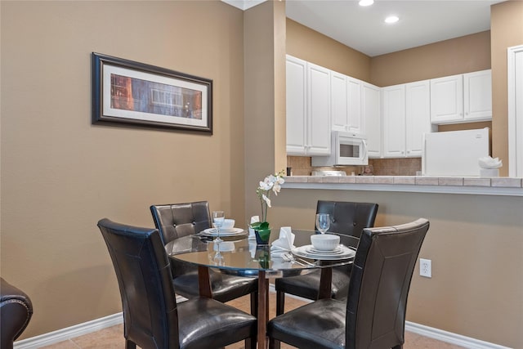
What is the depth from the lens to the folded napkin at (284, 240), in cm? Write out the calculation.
Edges: (282, 226), (282, 254)
True size across the view ≈ 13.8 cm
Size in pixels = 254 - 226 = 28 px
Focal length ≈ 360 px
Distance from the camera = focal length × true size / size in pixels = 360 × 13.8 / 28 = 177.4 cm
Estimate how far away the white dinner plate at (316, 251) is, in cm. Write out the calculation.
Edges: (306, 251), (344, 251)
True size across the view ≈ 17.5 cm
Size in pixels = 344 - 306 = 38 px
Distance from the camera = focal length × true size / size in pixels = 360 × 17.5 / 38 = 165.8 cm
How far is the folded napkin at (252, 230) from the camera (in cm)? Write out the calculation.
Edges: (255, 215), (251, 239)
True size across the view ≈ 13.9 cm
Size in pixels = √((255 - 251)² + (239 - 215)²) = 24 px
Distance from the camera = focal length × true size / size in pixels = 360 × 13.9 / 24 = 208.5 cm
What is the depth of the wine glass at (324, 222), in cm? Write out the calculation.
Edges: (323, 213), (323, 234)
True size across the view ≈ 10.4 cm
Size in pixels = 234 - 213 = 21 px
Distance from the camera = focal length × true size / size in pixels = 360 × 10.4 / 21 = 178.3 cm
